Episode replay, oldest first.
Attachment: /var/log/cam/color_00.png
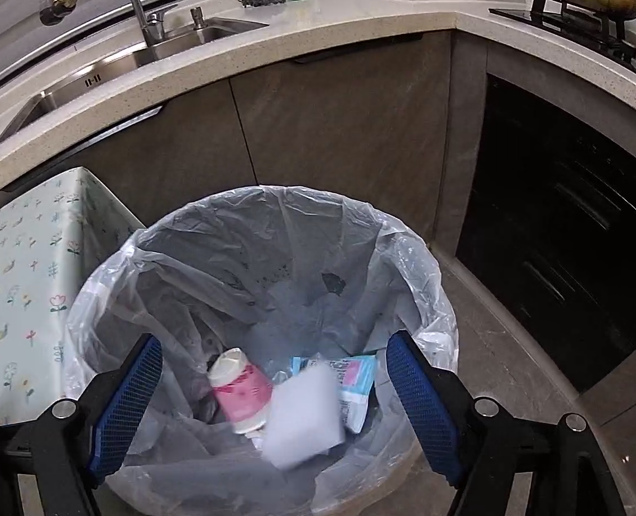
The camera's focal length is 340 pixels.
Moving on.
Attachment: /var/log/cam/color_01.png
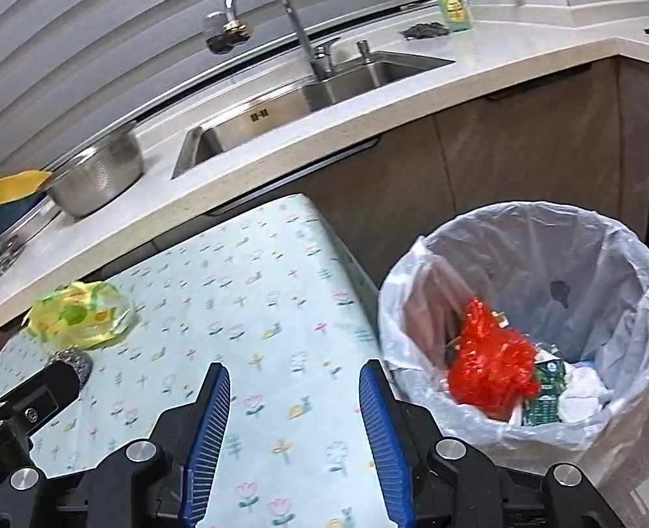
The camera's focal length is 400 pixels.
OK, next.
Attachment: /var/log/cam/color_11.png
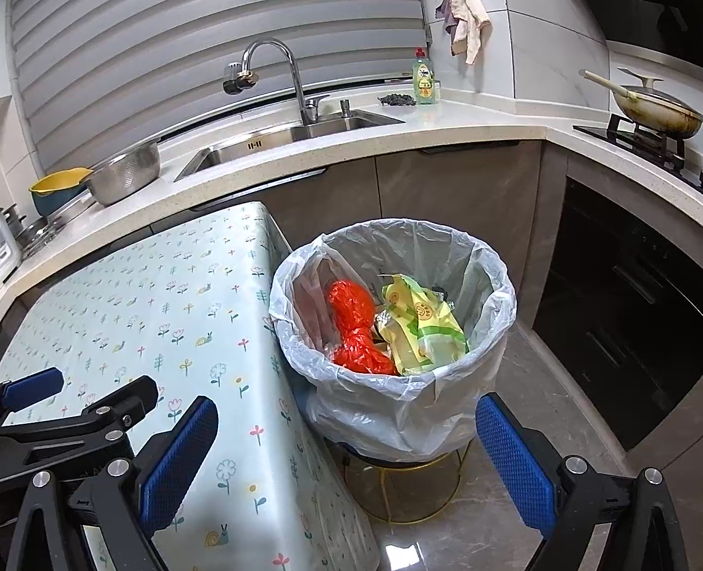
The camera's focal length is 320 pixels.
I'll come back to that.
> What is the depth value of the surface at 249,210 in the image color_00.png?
about 28 cm
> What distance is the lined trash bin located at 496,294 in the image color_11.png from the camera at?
about 29 cm
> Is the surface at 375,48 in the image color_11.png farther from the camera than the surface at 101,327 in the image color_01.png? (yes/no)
yes
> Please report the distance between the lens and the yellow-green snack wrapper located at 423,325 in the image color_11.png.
about 30 cm
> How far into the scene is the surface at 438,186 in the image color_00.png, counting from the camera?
about 93 cm
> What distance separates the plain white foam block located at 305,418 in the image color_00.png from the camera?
about 31 cm
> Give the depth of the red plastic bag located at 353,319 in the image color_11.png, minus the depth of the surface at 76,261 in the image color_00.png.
11 cm
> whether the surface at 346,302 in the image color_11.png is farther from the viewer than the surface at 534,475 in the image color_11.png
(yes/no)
yes
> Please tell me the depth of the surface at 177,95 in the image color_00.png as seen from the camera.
about 44 cm
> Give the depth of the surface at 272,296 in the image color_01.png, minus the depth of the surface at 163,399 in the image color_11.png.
16 cm
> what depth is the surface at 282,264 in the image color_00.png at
about 34 cm
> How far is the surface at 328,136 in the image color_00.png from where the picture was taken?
about 63 cm
